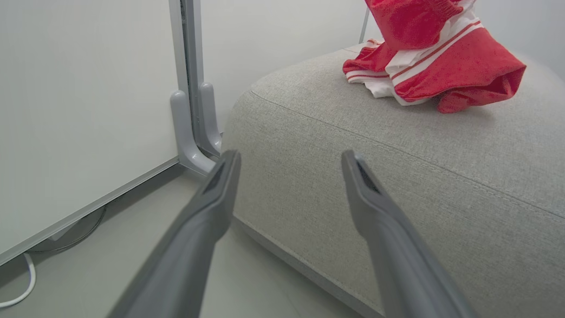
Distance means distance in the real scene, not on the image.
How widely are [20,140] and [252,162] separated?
13.51 inches

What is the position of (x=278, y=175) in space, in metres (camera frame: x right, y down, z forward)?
(-0.004, 0.023, 0.367)

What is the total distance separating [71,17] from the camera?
38.1 cm

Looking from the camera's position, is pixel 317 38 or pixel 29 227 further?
pixel 317 38

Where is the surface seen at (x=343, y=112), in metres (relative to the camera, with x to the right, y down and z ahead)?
(0.076, -0.058, 0.324)

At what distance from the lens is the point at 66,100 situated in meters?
0.423

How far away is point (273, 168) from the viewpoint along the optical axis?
0.368 metres

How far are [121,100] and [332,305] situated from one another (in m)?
0.536

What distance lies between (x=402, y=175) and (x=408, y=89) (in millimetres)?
103

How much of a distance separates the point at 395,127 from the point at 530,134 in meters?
0.152

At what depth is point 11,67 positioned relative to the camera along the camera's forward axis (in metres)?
0.352

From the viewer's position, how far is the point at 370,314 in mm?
382

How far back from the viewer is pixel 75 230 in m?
0.561

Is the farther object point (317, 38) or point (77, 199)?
point (317, 38)

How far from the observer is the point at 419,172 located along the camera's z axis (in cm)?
26.5

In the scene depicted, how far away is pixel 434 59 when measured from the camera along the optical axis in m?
0.277

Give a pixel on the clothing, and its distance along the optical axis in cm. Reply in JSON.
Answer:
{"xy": [429, 60], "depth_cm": 27.9}

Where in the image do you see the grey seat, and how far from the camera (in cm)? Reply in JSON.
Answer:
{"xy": [440, 180], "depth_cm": 25.6}

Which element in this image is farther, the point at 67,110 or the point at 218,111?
the point at 218,111
